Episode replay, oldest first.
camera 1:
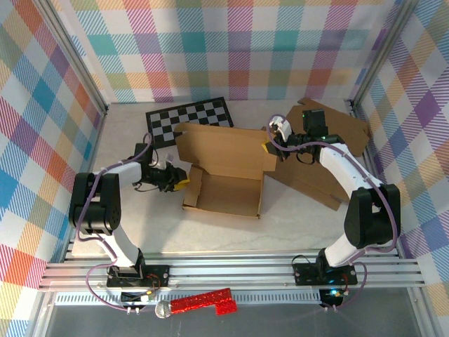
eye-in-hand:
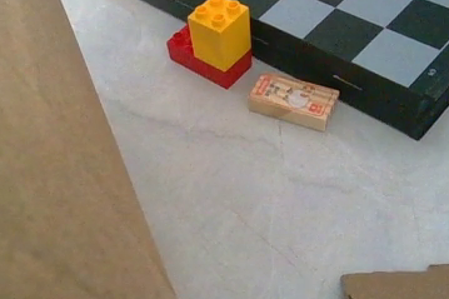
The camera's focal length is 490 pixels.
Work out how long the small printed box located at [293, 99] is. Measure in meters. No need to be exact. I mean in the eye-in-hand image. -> 0.06
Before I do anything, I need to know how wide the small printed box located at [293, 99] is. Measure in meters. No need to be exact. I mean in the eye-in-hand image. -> 0.03
